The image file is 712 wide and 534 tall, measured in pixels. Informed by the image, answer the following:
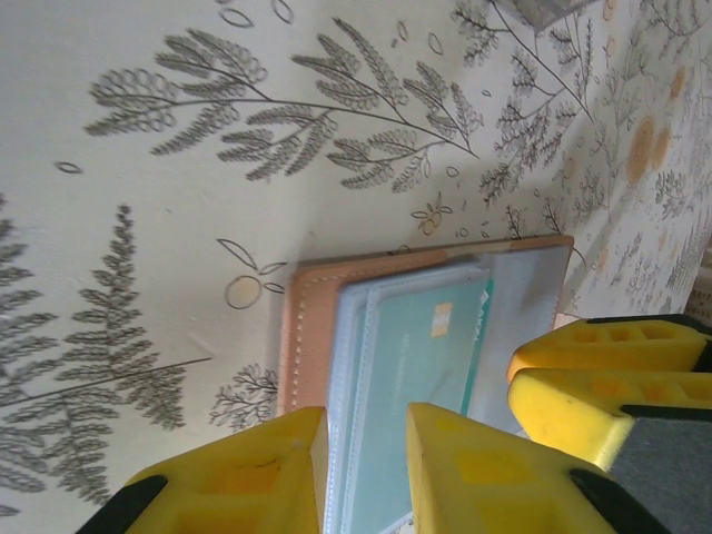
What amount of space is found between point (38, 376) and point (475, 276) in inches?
4.83

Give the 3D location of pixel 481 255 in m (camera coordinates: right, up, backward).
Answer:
(0.044, 0.004, -0.157)

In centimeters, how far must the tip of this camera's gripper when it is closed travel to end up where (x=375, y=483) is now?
6.1

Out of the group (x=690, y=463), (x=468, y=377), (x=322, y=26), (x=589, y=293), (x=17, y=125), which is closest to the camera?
(x=17, y=125)

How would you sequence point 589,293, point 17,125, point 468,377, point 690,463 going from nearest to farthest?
point 17,125 → point 690,463 → point 468,377 → point 589,293

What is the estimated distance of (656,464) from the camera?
0.118m

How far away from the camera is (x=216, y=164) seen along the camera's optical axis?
84 millimetres

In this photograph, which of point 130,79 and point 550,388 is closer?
point 130,79

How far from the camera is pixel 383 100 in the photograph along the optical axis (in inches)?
4.28

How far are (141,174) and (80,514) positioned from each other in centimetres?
6.8

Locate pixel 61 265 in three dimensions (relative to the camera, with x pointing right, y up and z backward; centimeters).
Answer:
(-4.9, 0.0, -7.1)

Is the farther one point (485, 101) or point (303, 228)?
point (485, 101)

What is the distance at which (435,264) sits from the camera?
0.455ft

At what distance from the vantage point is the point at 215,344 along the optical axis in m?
0.095

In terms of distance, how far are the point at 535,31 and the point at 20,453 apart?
0.178 metres

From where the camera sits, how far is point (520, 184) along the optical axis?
166mm

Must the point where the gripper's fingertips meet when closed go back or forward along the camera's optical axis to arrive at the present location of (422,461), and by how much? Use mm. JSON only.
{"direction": "back", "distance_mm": 21}

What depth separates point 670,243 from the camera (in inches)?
14.67

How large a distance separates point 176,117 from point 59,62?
0.018m

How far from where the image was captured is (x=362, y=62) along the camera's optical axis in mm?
101

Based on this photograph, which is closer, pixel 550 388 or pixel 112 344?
pixel 112 344

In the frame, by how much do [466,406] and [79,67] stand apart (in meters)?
0.159

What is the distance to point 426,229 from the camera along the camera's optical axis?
135 millimetres

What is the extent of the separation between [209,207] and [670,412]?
129mm

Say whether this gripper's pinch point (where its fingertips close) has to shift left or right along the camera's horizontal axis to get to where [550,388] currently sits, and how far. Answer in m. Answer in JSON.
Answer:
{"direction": "right", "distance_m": 0.058}

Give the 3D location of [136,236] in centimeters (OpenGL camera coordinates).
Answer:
(-4.0, 0.6, -7.8)

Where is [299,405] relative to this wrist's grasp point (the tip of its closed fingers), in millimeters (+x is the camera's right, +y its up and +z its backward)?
(-18, -2, -20)
